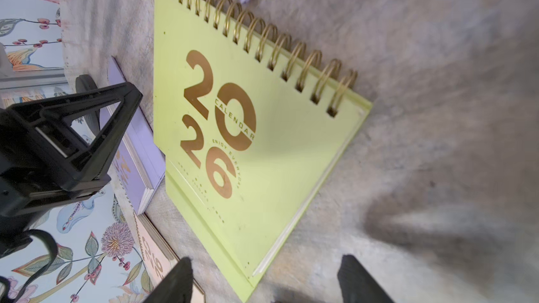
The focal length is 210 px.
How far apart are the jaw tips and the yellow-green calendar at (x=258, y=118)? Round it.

7 centimetres

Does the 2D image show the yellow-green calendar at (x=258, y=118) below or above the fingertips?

above

